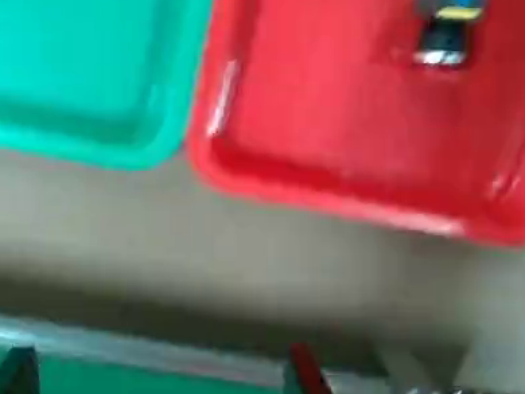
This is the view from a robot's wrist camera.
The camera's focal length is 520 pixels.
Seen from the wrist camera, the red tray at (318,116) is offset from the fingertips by 9 cm right.
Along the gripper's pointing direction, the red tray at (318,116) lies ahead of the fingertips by 21 cm.
